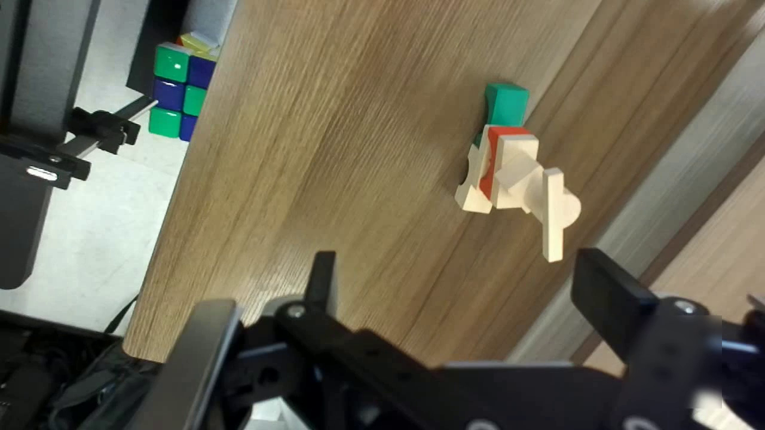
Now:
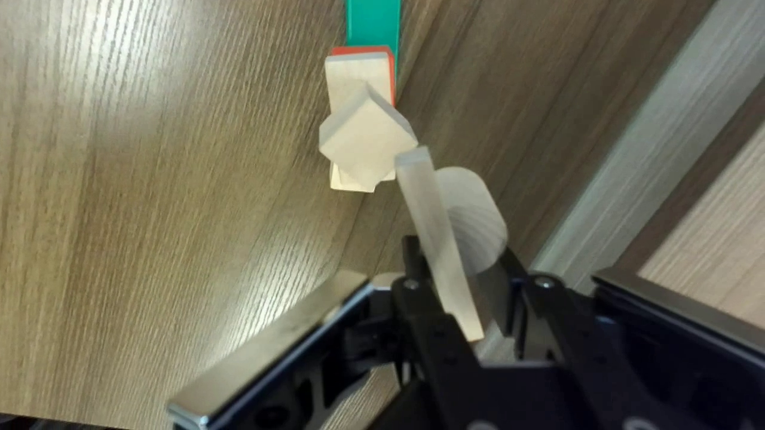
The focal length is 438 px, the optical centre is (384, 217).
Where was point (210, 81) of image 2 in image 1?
[392, 137]
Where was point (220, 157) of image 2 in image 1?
[386, 185]
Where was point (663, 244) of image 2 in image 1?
[682, 251]
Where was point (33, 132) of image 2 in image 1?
[274, 164]
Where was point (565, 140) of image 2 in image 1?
[607, 184]
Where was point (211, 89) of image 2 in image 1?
[392, 142]
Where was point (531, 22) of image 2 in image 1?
[594, 110]
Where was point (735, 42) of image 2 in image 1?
[718, 127]
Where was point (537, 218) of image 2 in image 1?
[583, 236]
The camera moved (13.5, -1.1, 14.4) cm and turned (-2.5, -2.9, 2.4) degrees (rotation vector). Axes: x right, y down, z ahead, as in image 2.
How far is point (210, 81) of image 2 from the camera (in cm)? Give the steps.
Match in image 1: (392, 137)
Lens distortion: small
Without the rotation = (392, 137) rotated by (2.5, 2.9, -2.4) degrees = (411, 116)
Disparity in x = 411 - 210 = 201 px
Pixels from centre = 411 - 384 = 27 px
Depth = (focal length * move right - pixels from centre * move ahead) / disparity = (438 * 13.5 - 27 * 14.4) / 201 = (5913 - 388.8) / 201 = 5524.2 / 201 = 27.5 cm
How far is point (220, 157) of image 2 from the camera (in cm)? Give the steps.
Match in image 1: (386, 185)
Lens distortion: small
Without the rotation = (386, 185) rotated by (2.5, 2.9, -2.4) degrees = (406, 165)
Disparity in x = 406 - 220 = 186 px
Pixels from centre = 406 - 384 = 22 px
Depth = (focal length * move right - pixels from centre * move ahead) / disparity = (438 * 13.5 - 22 * 14.4) / 186 = (5913 - 316.8) / 186 = 5596.2 / 186 = 30.1 cm
